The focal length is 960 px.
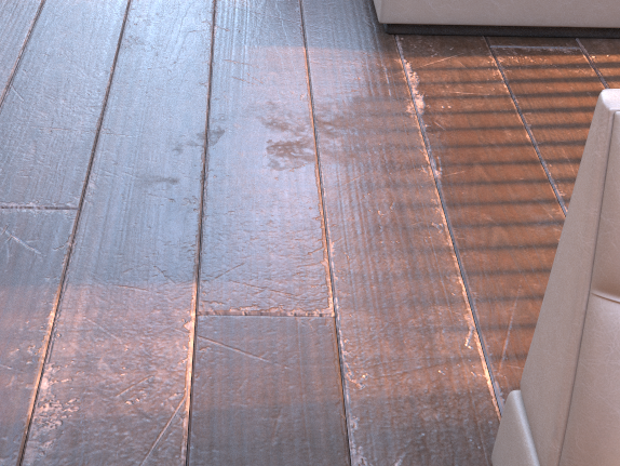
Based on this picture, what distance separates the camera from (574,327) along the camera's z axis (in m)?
1.43

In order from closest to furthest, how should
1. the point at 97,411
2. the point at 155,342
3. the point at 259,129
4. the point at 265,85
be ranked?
the point at 97,411, the point at 155,342, the point at 259,129, the point at 265,85

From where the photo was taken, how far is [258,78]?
3107mm

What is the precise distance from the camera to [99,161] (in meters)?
2.67

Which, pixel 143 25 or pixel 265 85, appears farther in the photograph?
pixel 143 25

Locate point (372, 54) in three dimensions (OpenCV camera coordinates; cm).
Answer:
(21, -61, 329)

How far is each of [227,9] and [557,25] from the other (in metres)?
1.18

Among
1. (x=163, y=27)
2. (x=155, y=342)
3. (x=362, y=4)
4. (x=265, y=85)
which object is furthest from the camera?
(x=362, y=4)

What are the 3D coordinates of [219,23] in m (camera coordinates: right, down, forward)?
(-0.33, -0.76, 3.42)

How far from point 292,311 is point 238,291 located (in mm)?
143

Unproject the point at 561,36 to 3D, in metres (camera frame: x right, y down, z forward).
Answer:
(0.89, -0.70, 3.45)

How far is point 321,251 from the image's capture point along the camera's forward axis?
241cm

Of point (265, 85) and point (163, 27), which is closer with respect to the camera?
point (265, 85)

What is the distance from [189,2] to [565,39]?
4.49 ft

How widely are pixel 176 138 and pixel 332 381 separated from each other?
3.41 feet

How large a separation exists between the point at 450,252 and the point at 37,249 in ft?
3.40

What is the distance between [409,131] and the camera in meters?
2.89

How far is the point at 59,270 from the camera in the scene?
2.28 m

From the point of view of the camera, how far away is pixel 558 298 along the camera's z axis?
1492 millimetres

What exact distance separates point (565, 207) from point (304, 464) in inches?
45.3

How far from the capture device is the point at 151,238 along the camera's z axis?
2405mm

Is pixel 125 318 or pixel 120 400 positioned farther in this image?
pixel 125 318

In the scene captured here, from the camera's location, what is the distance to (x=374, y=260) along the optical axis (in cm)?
239
